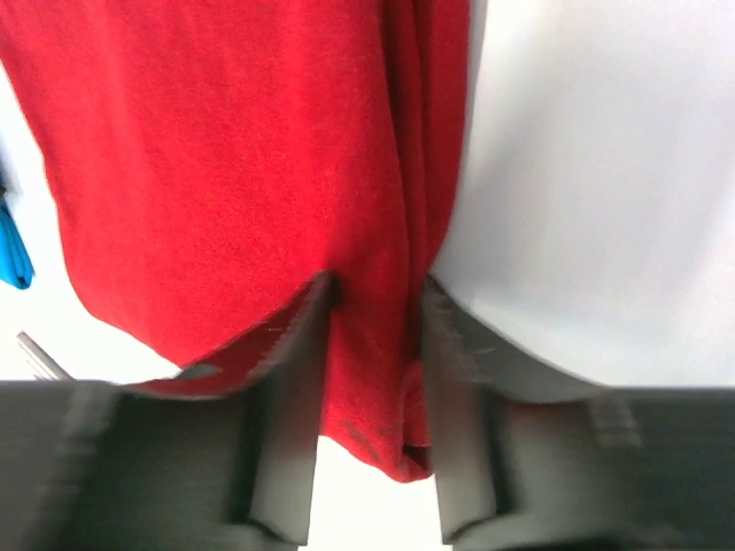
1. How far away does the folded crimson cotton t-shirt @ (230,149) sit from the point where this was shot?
17.4 cm
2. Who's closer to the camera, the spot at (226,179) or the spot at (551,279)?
The spot at (551,279)
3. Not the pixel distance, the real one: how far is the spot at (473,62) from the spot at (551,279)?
7.0 cm
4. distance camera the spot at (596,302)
12.9 cm
